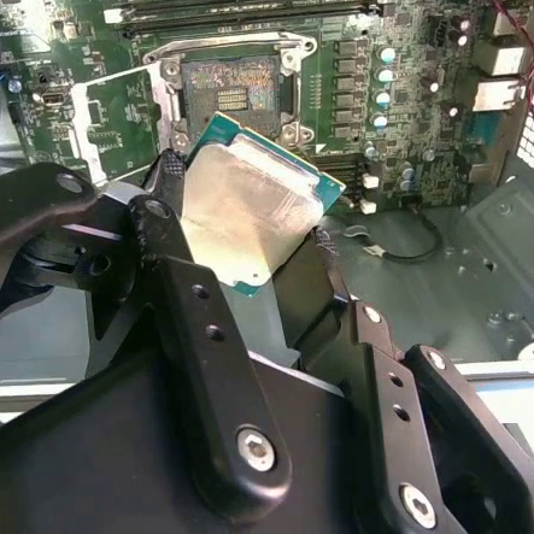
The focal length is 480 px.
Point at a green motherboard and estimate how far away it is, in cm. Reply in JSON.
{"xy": [334, 54], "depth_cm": 28.2}
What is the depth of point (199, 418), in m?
0.063
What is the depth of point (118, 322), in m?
0.099
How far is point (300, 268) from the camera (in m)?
0.144
